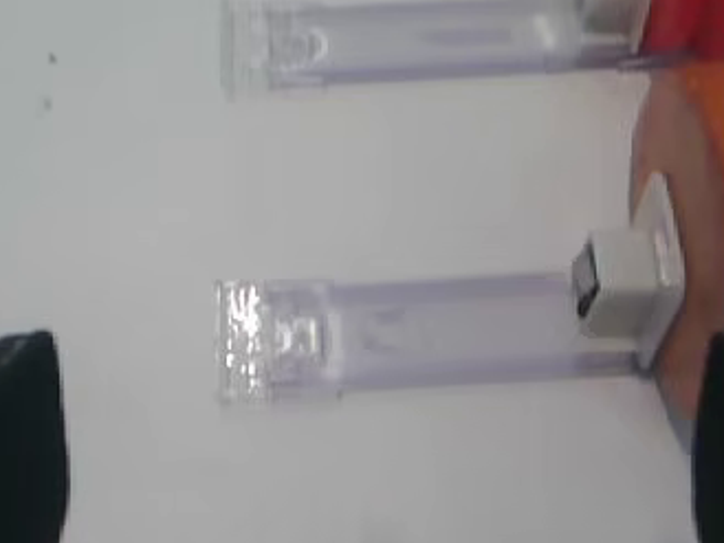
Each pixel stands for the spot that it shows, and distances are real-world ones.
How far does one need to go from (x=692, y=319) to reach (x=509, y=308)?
7.1 cm

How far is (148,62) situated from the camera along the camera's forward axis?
0.38 m

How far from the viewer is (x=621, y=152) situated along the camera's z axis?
357 millimetres

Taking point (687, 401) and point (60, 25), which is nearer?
point (687, 401)

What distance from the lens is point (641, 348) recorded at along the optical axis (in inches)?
12.23

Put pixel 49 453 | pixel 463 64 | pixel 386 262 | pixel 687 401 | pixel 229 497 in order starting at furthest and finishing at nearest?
pixel 463 64 > pixel 386 262 > pixel 229 497 > pixel 687 401 > pixel 49 453

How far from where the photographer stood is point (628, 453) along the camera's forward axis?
1.030 feet

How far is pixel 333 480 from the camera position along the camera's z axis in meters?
0.31

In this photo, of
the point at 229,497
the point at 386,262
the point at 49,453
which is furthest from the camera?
the point at 386,262

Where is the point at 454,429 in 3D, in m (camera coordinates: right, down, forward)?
(0.027, 0.045, 0.319)

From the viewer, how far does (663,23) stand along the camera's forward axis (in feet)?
1.11

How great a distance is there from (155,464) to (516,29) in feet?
0.63

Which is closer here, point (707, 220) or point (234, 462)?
point (707, 220)

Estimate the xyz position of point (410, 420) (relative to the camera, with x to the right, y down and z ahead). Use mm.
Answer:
(14, 43, 320)

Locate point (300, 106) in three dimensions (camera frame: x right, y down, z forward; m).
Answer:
(-0.021, -0.057, 0.370)

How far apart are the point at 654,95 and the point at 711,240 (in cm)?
5.2

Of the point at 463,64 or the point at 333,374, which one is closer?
the point at 333,374

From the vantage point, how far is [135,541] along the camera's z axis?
0.31 metres

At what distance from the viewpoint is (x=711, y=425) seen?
0.378 feet

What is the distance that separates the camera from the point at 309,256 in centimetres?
34.4

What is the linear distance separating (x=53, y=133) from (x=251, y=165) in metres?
0.07

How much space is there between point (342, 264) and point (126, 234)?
7.1 cm
